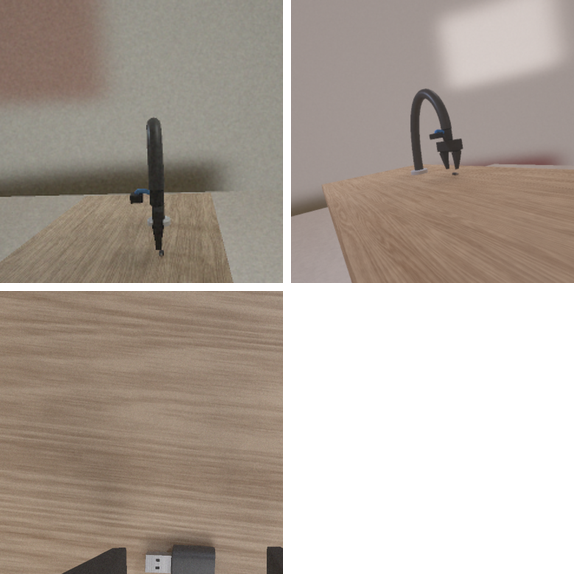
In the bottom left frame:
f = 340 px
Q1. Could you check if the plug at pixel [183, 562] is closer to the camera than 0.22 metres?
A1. Yes.

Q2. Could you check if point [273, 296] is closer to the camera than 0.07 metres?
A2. No.

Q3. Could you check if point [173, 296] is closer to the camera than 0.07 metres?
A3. No.

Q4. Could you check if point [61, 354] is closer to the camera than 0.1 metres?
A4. No.

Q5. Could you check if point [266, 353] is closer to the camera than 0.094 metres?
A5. No.

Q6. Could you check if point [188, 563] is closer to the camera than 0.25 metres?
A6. Yes.

